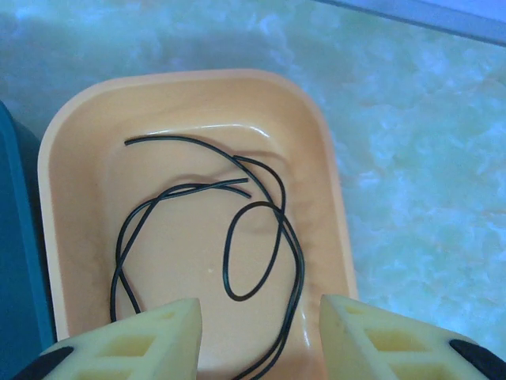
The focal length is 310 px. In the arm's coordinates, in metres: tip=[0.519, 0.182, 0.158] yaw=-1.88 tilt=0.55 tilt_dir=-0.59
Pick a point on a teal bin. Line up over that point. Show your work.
Teal bin: at (27, 328)
Where the gripper would land: (229, 257)
Offset right in the picture: about -0.137 m
Offset up in the picture: about -0.041 m
Picture right, in the arm's axes = (cos(yaw), sin(yaw)) = (cos(-1.88), sin(-1.88)) = (-0.304, -0.953)
Picture up, in the arm's axes = (-sin(yaw), cos(yaw)) = (0.953, -0.304)
Move = offset right * picture right + offset up * picture up = -0.137 * (-0.304, -0.953) + (-0.041) * (0.953, -0.304) = (0.003, 0.143) m
Goal = tip + move = (0.519, 0.182) + (0.003, 0.143) = (0.522, 0.325) m
Distance to move = sqrt(0.003^2 + 0.143^2) = 0.143 m
Already lined up (within 0.02 m)? 0.143 >= 0.02, so no
